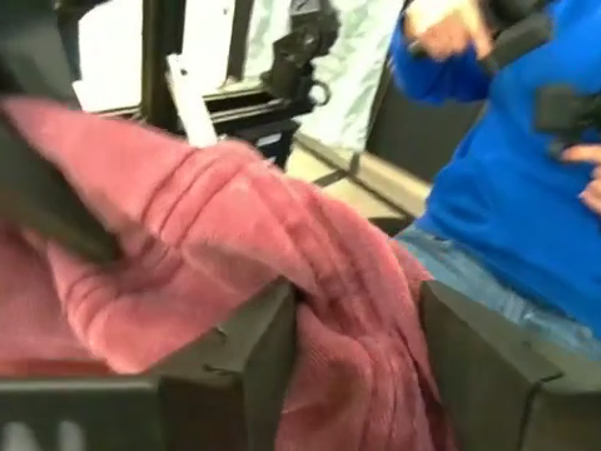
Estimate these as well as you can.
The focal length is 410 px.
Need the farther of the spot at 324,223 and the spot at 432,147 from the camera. spot at 432,147
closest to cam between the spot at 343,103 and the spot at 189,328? spot at 189,328
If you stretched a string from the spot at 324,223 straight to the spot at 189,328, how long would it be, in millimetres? 45
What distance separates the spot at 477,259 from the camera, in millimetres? 576
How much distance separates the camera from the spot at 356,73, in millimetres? 2280
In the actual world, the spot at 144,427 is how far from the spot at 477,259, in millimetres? 606
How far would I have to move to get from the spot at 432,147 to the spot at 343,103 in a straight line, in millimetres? 589
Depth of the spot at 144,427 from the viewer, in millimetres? 36
